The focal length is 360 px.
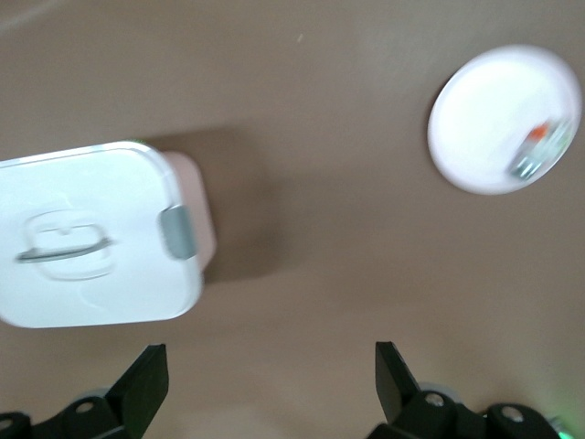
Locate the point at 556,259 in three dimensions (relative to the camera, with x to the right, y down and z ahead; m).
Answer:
(0.394, 0.058, 0.527)

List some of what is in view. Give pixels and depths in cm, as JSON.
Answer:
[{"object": "pink plate", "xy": [505, 120], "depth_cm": 48.3}]

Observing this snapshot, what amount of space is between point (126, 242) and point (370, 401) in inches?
19.95

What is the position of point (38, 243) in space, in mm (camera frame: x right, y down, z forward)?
(-342, 31, 469)

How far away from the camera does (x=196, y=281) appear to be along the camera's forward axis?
458mm

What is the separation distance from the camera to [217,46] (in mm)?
512

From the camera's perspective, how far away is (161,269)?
0.454 metres

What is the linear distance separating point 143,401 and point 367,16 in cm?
51.1

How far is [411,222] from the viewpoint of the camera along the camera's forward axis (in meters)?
0.543

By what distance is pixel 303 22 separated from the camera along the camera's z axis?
1.597 feet

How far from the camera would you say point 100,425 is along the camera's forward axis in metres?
0.095

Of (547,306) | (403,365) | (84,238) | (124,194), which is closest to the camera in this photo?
(403,365)

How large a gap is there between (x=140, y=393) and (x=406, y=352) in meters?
0.568

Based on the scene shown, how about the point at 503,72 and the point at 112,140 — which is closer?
the point at 503,72

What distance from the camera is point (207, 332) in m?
0.653

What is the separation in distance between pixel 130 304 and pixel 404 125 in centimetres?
45.7

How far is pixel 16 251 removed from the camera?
476 millimetres

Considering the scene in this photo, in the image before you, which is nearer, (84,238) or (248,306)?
(84,238)
